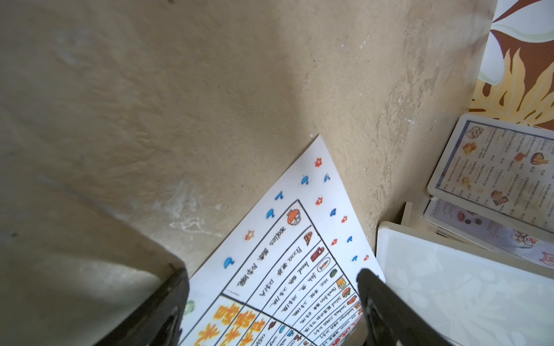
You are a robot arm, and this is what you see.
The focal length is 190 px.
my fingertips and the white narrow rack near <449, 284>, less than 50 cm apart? Yes.
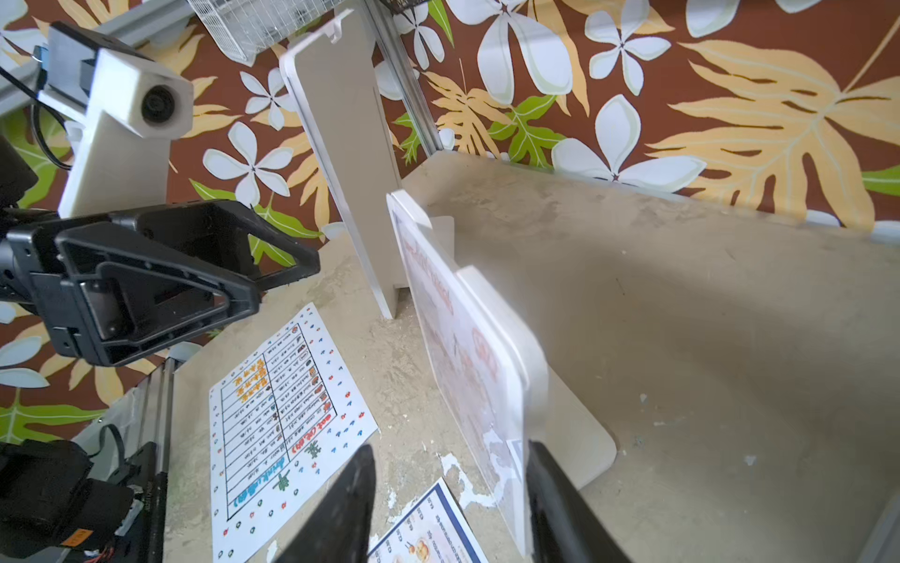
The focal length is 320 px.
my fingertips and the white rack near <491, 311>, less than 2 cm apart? No.
